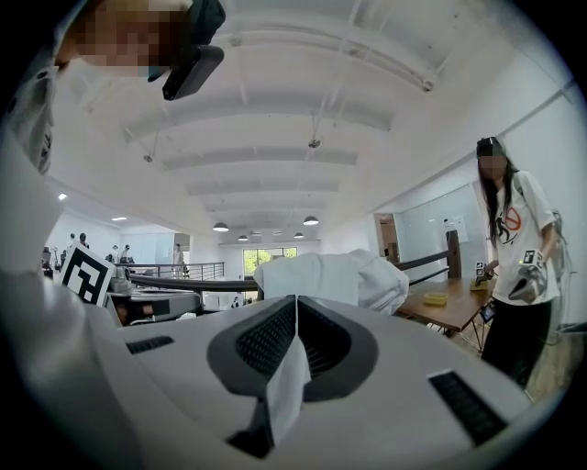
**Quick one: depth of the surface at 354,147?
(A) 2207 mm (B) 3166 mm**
(B)

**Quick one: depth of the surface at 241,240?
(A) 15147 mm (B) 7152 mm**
(B)

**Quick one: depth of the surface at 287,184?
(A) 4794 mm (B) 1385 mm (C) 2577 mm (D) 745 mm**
(A)

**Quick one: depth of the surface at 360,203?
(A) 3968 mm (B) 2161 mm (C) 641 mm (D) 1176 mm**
(A)

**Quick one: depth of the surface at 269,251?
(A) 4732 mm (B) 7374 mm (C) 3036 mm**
(B)

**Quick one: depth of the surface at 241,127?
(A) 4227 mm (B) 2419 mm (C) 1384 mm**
(B)

